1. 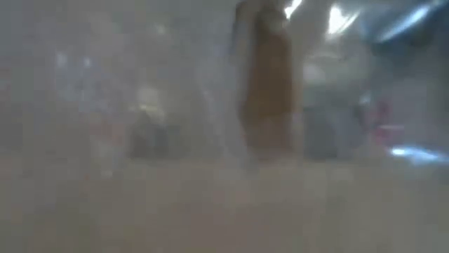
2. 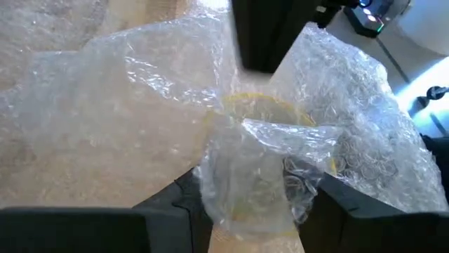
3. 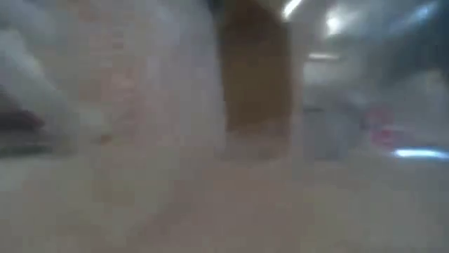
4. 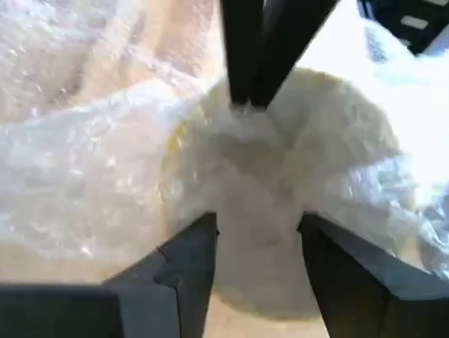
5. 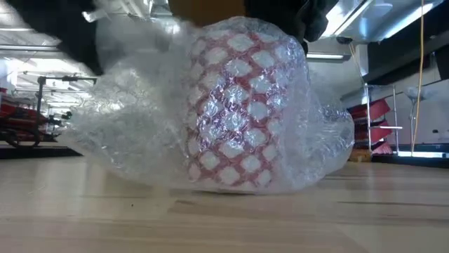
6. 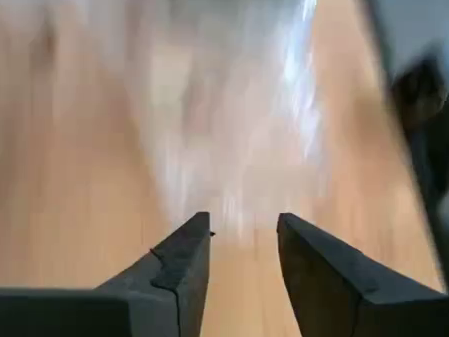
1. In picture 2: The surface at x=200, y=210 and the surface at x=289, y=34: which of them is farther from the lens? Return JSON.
{"result": "surface at x=289, y=34"}
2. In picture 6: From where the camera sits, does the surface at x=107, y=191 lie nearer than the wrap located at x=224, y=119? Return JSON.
{"result": true}
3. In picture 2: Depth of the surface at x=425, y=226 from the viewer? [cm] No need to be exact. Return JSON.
{"result_cm": 4}
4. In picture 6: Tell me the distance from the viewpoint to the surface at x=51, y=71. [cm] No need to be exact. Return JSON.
{"result_cm": 21}
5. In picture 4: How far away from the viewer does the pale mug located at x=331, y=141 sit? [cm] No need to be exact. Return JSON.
{"result_cm": 10}
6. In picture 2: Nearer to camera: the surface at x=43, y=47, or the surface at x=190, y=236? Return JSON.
{"result": "surface at x=190, y=236"}
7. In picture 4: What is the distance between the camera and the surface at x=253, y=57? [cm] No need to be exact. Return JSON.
{"result_cm": 9}
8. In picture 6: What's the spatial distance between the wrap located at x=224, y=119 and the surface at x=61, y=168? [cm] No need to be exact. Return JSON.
{"result_cm": 12}
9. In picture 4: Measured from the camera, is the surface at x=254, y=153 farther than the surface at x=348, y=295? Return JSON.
{"result": true}
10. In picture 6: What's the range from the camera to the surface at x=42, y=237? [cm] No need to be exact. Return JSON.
{"result_cm": 18}
